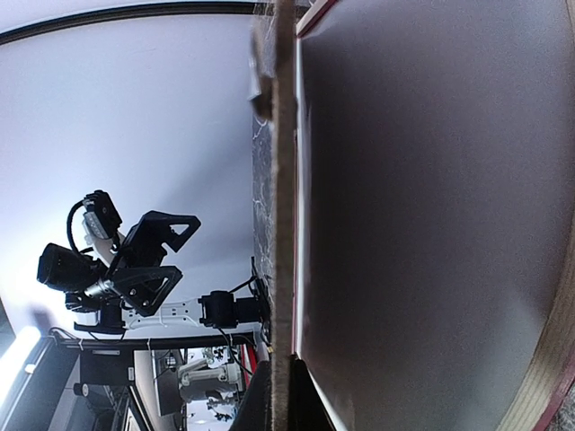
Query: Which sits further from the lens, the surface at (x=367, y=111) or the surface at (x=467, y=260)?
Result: the surface at (x=367, y=111)
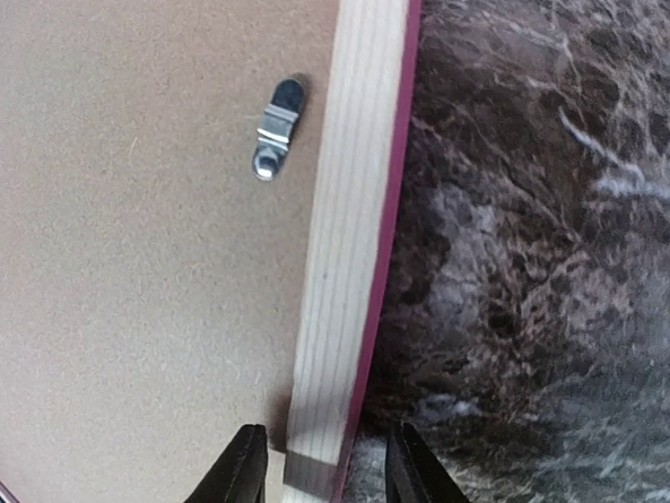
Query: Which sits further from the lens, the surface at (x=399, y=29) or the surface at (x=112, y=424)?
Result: the surface at (x=112, y=424)
